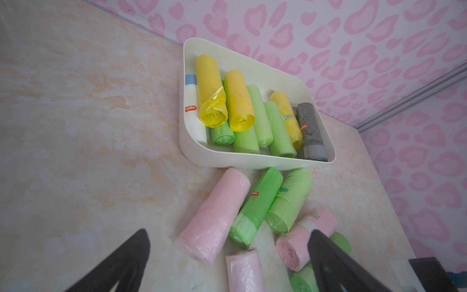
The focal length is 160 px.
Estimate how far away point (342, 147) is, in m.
0.574
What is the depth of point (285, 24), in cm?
42.0
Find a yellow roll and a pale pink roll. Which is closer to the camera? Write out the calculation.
Yellow roll: at (211, 93), depth: about 28.2 cm
Pale pink roll: at (200, 241), depth: about 20.6 cm
Comparison: 20.6 < 28.2
Closer: pale pink roll
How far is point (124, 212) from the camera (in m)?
0.222
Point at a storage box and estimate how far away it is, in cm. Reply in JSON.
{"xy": [271, 79], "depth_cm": 45.9}
